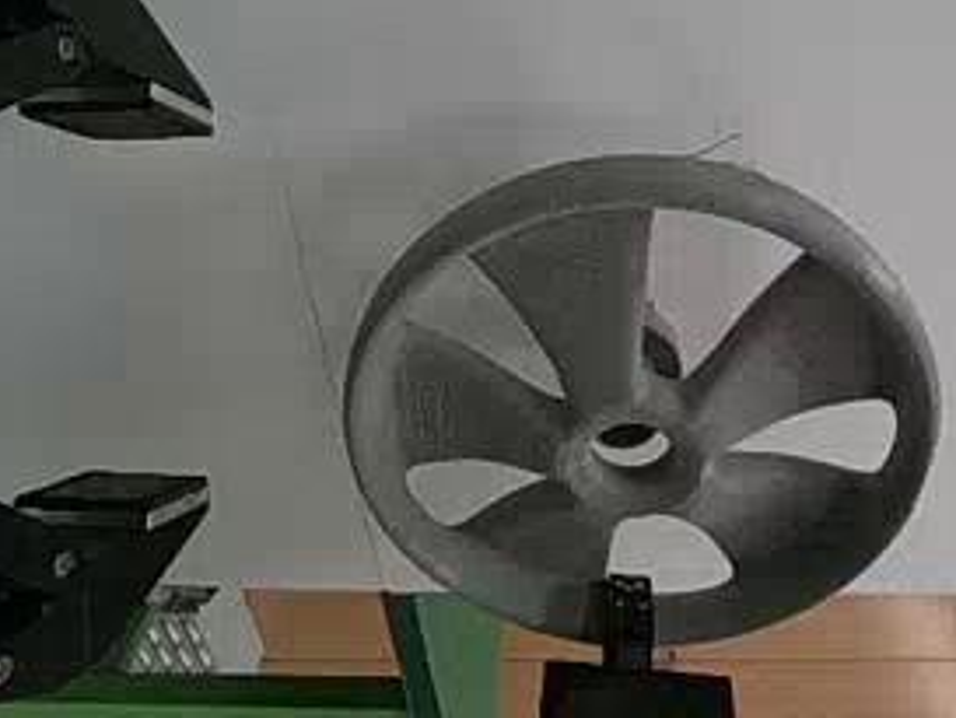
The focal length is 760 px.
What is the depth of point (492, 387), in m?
0.38
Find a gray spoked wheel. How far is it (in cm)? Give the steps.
Pixel: (824, 344)
Edge pixels: (348, 401), (936, 401)
Apparent size = 936 - 348 = 588 px
True size ≈ 27.5 cm
Distance = focal length * true size / apparent size = 760 * 27.5 / 588 = 35.5 cm
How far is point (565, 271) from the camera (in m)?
0.34
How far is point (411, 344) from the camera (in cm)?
38.6
